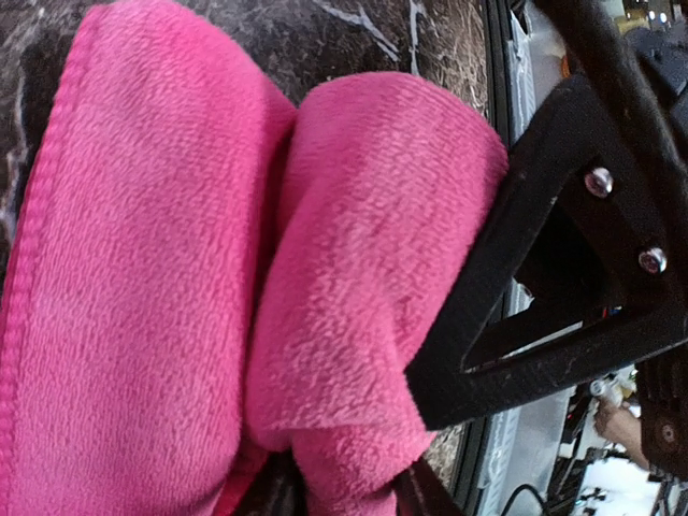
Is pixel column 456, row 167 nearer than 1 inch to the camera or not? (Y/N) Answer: N
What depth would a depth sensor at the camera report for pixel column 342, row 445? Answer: about 2.5 inches
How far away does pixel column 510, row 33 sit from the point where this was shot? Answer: about 11.7 inches
